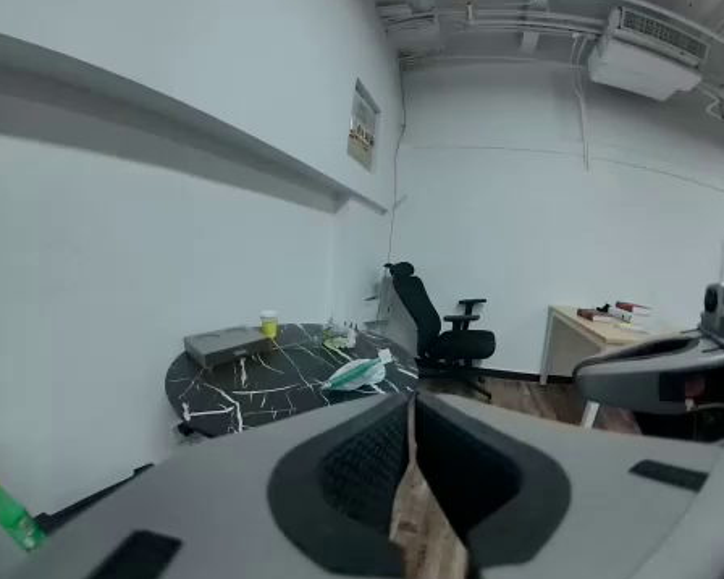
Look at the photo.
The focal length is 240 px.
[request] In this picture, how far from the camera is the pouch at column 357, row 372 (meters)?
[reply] 0.589 m.
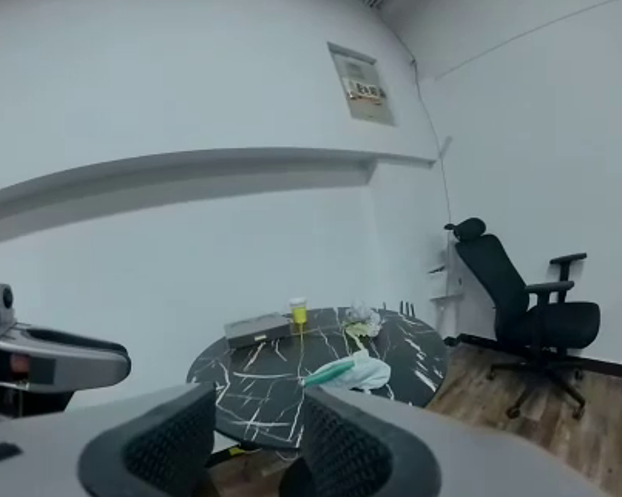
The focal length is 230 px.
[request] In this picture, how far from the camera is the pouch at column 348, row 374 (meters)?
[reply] 0.423 m.
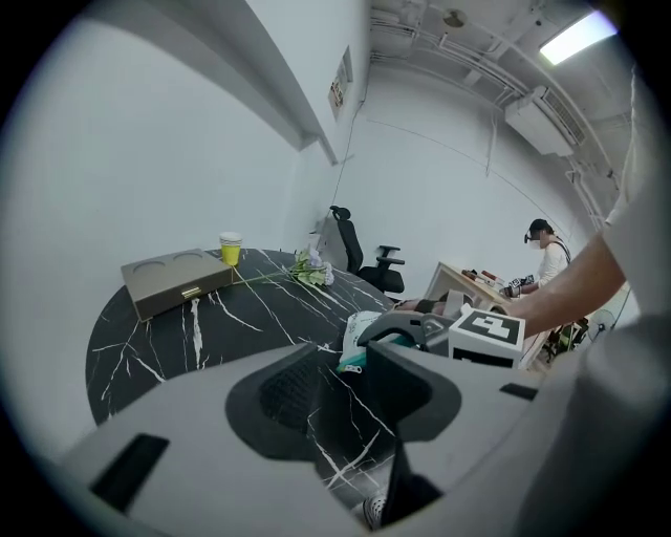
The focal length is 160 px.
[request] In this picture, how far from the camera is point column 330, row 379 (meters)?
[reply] 0.224 m.
